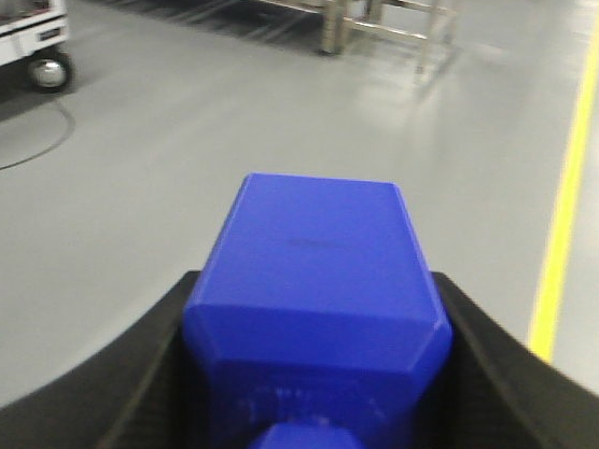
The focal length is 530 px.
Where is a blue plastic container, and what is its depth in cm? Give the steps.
Position in the image: (316, 324)
Edges: (184, 311), (445, 315)
Span in pixels = √((445 - 184)² + (315 - 311)²) = 261 px
Real span ≈ 4.5 cm
Depth = focal length · real span / span in pixels = 530 · 4.5 / 261 = 9.1 cm
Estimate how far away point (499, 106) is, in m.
2.60
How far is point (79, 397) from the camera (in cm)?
7.4
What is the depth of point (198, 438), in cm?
9.2
